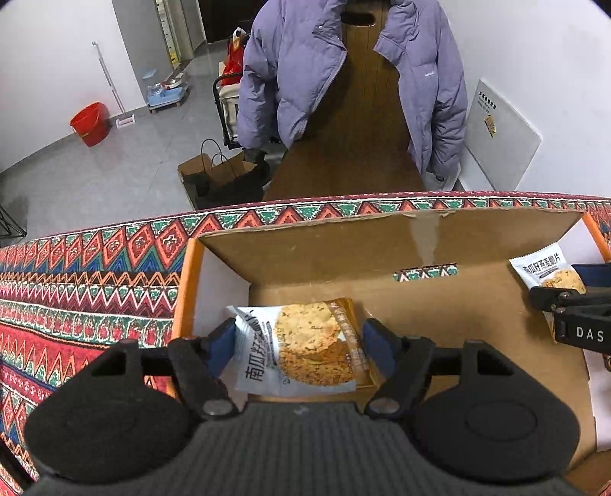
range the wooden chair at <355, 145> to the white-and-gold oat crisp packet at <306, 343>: 83 centimeters
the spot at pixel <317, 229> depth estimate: 17 centimeters
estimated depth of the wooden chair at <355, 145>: 85 centimeters
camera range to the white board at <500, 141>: 82 centimeters
